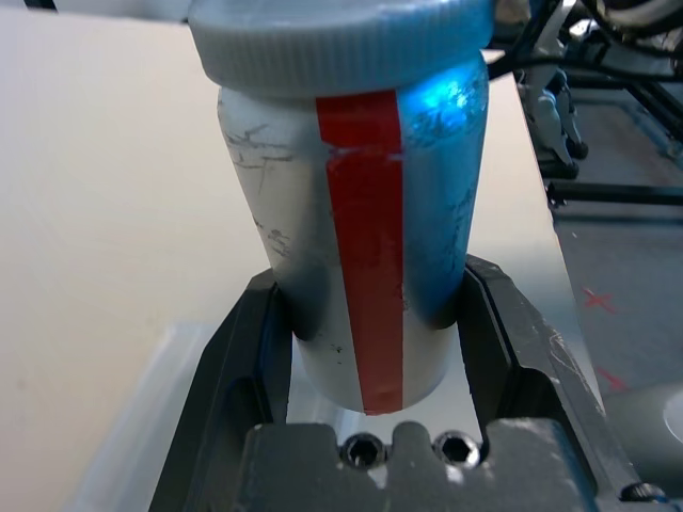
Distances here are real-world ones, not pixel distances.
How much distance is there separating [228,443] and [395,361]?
0.049 metres

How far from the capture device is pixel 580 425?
2.61 inches

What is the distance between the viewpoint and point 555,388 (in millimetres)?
72

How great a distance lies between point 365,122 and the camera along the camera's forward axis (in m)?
0.066

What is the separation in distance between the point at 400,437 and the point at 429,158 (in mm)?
45

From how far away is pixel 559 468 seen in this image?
0.057m

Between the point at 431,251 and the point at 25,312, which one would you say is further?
the point at 25,312

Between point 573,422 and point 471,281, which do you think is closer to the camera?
point 573,422

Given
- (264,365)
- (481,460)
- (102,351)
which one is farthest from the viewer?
(102,351)

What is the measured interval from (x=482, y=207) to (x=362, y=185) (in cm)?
30.2

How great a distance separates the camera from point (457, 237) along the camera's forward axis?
90 millimetres

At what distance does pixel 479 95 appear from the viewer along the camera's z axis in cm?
7.2

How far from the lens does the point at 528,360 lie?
0.255ft

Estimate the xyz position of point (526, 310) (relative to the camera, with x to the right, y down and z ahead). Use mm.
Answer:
(39, 11, 90)

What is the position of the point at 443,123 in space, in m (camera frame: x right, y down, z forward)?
(0.017, -0.022, 0.069)

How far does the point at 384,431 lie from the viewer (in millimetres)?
214

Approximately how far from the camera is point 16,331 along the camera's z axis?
23.8 centimetres

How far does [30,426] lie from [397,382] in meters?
0.194

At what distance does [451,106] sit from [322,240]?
33mm

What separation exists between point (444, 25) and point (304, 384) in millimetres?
201

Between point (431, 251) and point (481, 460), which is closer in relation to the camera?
point (481, 460)

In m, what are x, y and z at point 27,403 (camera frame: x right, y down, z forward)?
(-0.158, 0.073, 0.210)

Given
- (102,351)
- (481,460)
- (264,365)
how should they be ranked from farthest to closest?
(102,351), (264,365), (481,460)
